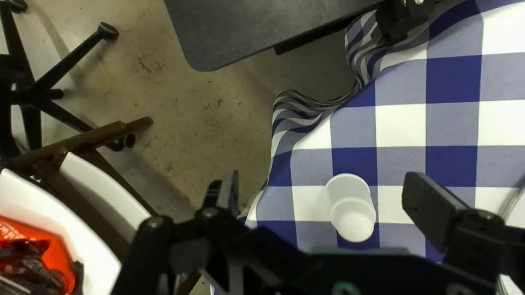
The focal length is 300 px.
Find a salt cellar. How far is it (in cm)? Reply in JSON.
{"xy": [352, 217], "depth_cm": 25.7}
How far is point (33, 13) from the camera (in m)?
1.456
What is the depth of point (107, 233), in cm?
81.8
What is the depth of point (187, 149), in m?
1.434
